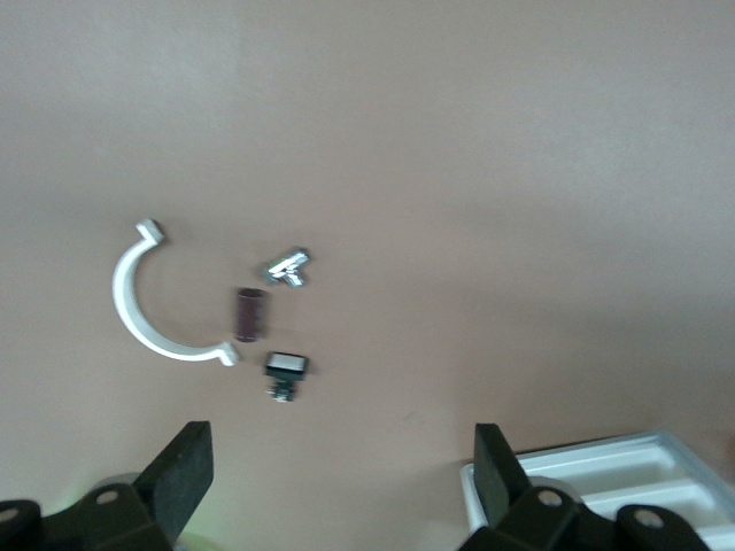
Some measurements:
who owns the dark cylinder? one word Unknown
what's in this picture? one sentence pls A white curved piece, a dark cylinder, a shiny metal fitting and a small dark part with a light top lie on a beige surface, with black gripper fingers and part of a white tray at the bottom edge.
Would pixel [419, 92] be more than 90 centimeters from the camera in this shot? no
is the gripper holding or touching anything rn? Nothing that I can see
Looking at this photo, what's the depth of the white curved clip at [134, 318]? 54.6 centimeters
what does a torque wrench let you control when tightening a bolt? The tightening torque
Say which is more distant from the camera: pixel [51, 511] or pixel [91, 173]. pixel [51, 511]
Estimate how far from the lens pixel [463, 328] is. 56.4 centimeters
